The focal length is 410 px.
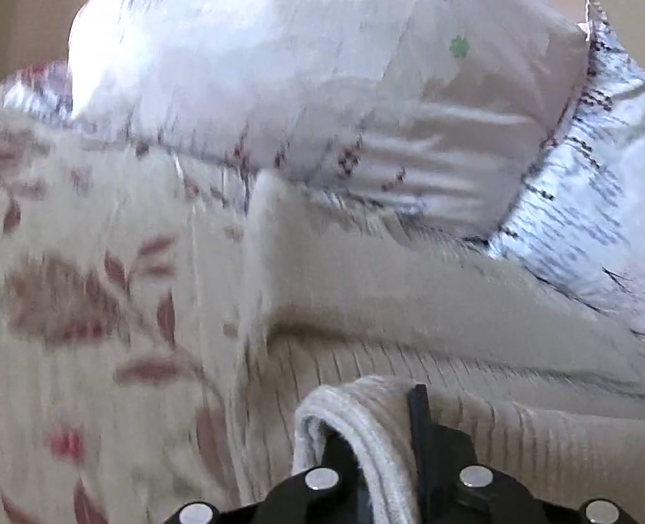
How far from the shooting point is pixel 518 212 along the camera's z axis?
463mm

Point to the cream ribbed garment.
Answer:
(534,424)

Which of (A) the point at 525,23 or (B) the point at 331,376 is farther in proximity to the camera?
(A) the point at 525,23

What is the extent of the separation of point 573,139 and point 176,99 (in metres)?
0.454

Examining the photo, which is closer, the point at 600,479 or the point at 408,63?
the point at 600,479

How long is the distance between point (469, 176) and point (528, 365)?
0.211 m

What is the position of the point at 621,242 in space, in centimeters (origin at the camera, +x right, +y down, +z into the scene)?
(39.8, -3.5, 44.4)

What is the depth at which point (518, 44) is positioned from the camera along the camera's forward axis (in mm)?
349

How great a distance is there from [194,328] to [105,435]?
8.6 centimetres

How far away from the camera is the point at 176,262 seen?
26.3 centimetres

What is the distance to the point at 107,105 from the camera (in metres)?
0.330

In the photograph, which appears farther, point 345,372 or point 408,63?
point 408,63

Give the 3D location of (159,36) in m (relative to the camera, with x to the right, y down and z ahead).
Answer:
(-0.153, -0.199, 0.302)

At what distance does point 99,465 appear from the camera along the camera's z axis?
143mm

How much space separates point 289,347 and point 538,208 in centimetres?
37.5

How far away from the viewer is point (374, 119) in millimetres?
355

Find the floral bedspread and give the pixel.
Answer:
(36, 297)

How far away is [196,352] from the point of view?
215 mm

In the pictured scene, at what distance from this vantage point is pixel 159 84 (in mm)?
321
